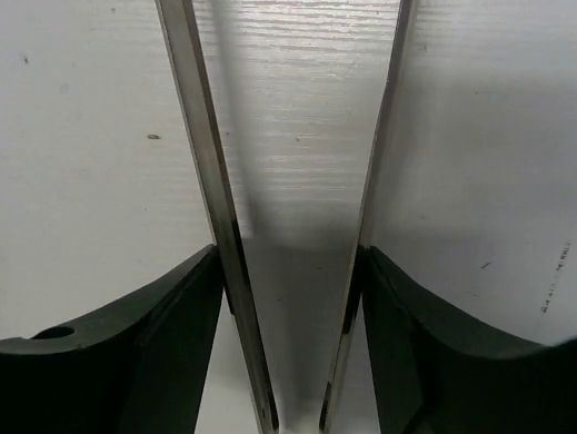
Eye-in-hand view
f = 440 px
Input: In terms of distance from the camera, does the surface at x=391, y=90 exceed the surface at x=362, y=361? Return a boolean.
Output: False
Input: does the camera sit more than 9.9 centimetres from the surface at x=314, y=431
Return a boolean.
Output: True
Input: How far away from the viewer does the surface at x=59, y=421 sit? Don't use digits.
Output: Six centimetres.
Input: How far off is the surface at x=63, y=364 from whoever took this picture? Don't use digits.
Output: Six centimetres.
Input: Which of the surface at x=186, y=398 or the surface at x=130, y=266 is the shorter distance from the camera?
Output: The surface at x=186, y=398.
